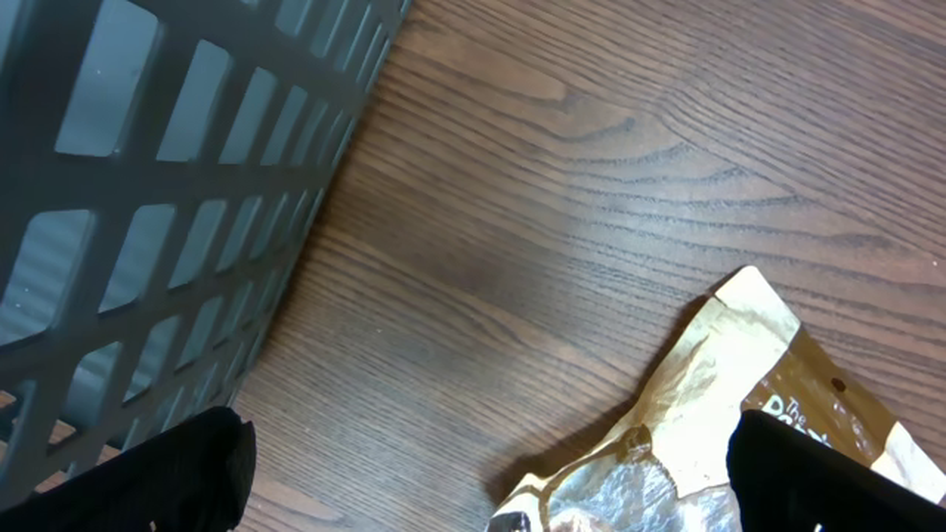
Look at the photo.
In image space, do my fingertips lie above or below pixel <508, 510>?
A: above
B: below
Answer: A
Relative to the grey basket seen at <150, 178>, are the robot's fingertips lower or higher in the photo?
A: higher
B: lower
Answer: B
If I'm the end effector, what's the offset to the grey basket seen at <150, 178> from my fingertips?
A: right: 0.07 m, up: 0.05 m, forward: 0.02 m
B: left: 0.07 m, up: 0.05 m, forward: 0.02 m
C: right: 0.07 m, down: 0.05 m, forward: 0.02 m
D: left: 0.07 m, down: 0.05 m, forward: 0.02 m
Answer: B
